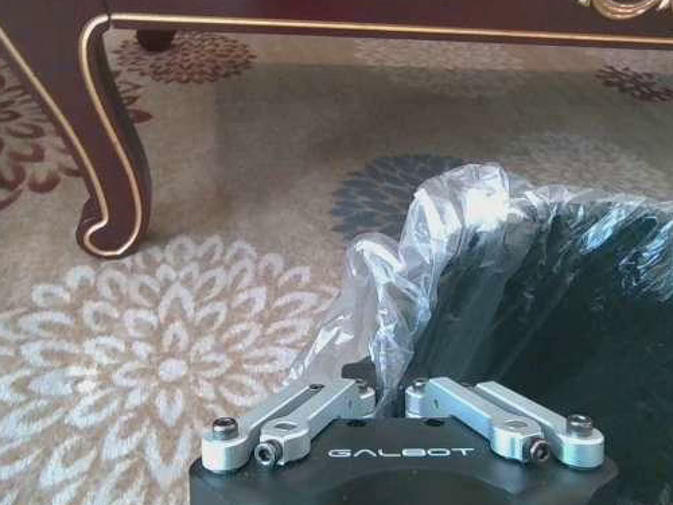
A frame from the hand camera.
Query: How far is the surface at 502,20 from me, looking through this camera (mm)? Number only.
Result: 588
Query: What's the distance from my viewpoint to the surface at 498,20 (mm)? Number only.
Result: 587
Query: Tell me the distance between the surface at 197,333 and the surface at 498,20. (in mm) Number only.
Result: 501
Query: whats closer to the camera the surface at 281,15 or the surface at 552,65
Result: surface at 281,15
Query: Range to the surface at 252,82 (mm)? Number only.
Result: 1148
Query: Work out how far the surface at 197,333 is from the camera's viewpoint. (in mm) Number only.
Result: 637
